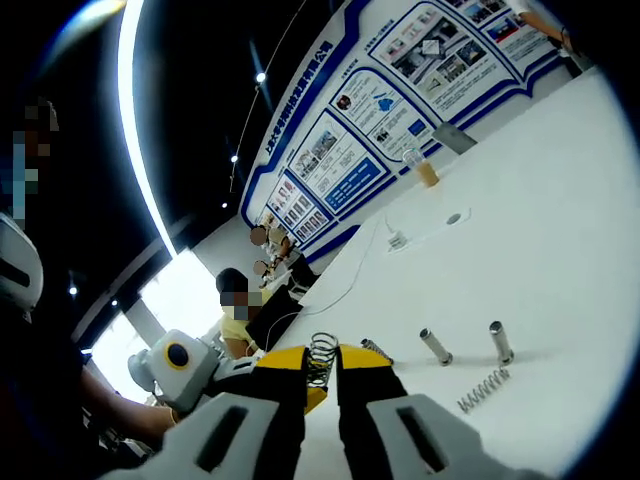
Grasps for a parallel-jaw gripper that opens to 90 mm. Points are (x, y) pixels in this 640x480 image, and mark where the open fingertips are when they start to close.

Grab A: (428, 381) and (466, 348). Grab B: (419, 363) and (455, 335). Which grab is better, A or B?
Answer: B

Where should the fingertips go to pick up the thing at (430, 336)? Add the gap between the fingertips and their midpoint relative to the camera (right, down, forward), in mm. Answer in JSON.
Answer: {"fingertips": [[424, 366], [445, 330]], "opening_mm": 46, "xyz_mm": [116, 105, 178]}

